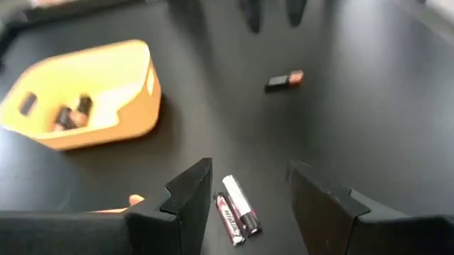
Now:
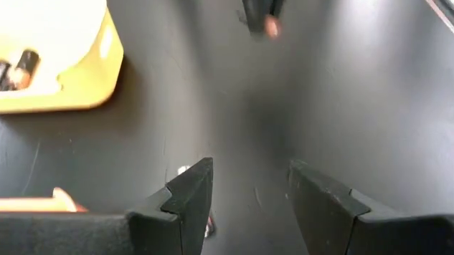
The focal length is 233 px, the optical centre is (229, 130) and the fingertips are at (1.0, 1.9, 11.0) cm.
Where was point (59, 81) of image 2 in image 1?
[118, 114]
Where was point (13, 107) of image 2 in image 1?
[77, 142]
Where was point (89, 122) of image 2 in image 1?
[138, 150]
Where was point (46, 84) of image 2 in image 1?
[103, 120]
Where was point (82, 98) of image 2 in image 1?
[135, 128]
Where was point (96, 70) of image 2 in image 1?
[146, 104]
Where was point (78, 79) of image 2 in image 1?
[134, 112]
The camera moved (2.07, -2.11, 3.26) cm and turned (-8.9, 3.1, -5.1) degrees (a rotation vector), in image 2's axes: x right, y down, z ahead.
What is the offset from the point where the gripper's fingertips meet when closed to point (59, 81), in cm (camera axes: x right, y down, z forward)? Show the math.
Same point in image 1: (118, 114)
Lens distortion: small
Without the rotation = (118, 114) rotated by (8.9, -3.1, 5.1) degrees = (102, 65)
Disparity in x = 102 - 59 = 43 px
Pixels from centre = 102 - 229 = -127 px
Depth = (focal length * move right - pixels from centre * move ahead) / disparity = (233 * 2.07 - (-127) * 3.26) / 43 = (482.31 - (-414.02)) / 43 = 896.33 / 43 = 20.8 cm
Right of the camera ~ -15.4 cm
Down from the camera ~ -4.5 cm
From the fingertips = (right, down, depth) - fingertips = (-15.4, -4.5, 20.8) - (1.0, 1.9, 11.0) = (-16.4, -6.4, 9.8) cm
Between the fingers? no
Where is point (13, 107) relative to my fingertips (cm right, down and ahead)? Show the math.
Same point in image 1: (77, 142)
Lens distortion: small
Without the rotation = (77, 142) rotated by (8.9, -3.1, 5.1) degrees = (58, 91)
Disparity in x = 58 - 13 = 45 px
Pixels from centre = 58 - 229 = -171 px
Depth = (focal length * move right - pixels from centre * move ahead) / disparity = (233 * 2.07 - (-171) * 3.26) / 45 = (482.31 - (-557.46)) / 45 = 1039.77 / 45 = 23.1 cm
Right of the camera ~ -21.7 cm
Down from the camera ~ -2.3 cm
From the fingertips = (right, down, depth) - fingertips = (-21.7, -2.3, 23.1) - (1.0, 1.9, 11.0) = (-22.7, -4.2, 12.1) cm
Between the fingers? no
